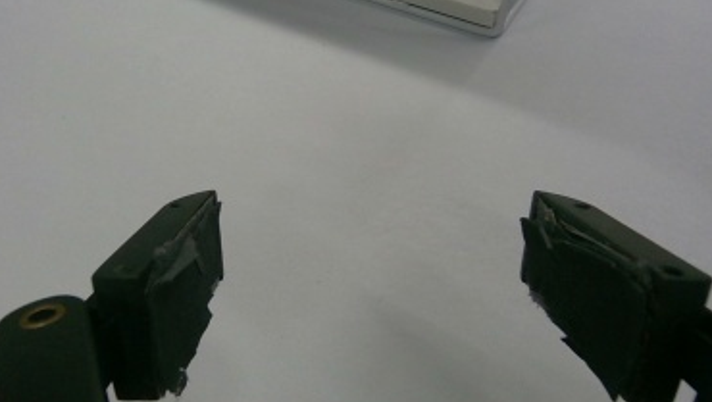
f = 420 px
The z-distance from the camera to the spot at pixel (618, 310) is 7.1 cm.
Between the spot at pixel (630, 224) and the spot at pixel (145, 114), the object deeper in the scene is the spot at pixel (145, 114).
The image puts the spot at pixel (114, 318) at a depth of 6.5 cm.
The range from the camera to the spot at pixel (251, 295) is 16.2 cm.
Looking through the camera, the spot at pixel (156, 354) is about 6.7 cm away.
The straight-line distance between the spot at pixel (145, 114) and the spot at pixel (156, 354) is 18.0 cm.
The camera is separated from the spot at pixel (83, 95) by 22.3 cm.
Going straight from the spot at pixel (630, 224) to the spot at pixel (114, 318) covers 18.1 cm.
